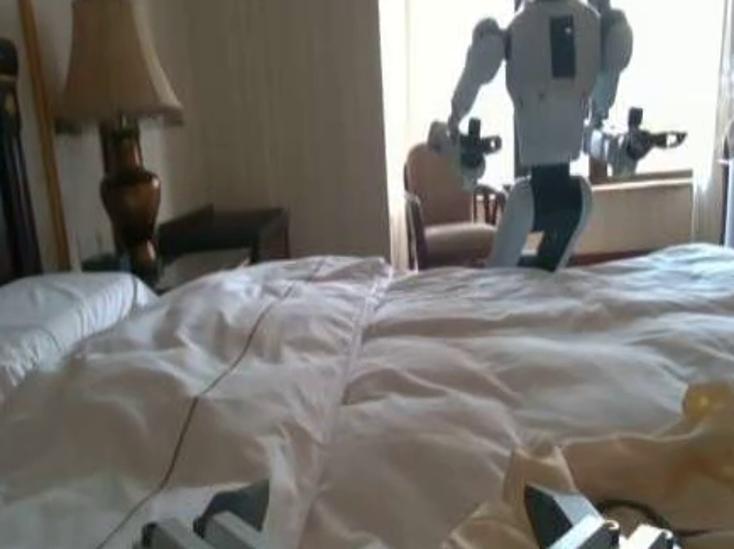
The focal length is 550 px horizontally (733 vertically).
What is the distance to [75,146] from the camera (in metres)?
2.077

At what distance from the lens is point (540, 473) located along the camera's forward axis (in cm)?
54.1

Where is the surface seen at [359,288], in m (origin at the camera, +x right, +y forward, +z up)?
(-0.019, 1.340, -0.026)

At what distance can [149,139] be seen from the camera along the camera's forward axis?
9.186ft

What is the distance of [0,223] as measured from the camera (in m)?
1.643

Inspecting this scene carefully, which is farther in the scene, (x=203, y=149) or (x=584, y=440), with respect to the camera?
(x=203, y=149)

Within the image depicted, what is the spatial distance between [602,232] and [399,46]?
6.424ft

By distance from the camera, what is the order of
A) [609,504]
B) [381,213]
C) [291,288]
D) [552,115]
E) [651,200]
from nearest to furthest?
[609,504]
[291,288]
[552,115]
[381,213]
[651,200]

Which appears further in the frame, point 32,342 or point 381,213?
point 381,213

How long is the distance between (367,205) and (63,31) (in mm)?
1775

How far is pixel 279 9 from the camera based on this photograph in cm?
337.6

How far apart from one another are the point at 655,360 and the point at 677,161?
4.216 metres

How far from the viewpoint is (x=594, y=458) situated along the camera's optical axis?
23.59 inches

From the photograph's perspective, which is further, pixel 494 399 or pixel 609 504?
pixel 494 399

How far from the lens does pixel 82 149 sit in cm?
212.4

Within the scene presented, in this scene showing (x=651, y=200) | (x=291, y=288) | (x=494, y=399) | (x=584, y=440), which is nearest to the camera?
(x=584, y=440)

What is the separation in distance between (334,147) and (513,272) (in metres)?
2.009

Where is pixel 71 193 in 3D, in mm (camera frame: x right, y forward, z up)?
(-1088, 2032, 223)

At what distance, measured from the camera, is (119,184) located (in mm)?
2003

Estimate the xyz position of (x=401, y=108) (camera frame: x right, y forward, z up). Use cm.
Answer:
(24.3, 388.7, 86.6)

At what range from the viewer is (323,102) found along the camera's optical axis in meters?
3.373

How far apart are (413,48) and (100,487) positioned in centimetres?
408.9

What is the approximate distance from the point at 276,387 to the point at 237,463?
0.150 m
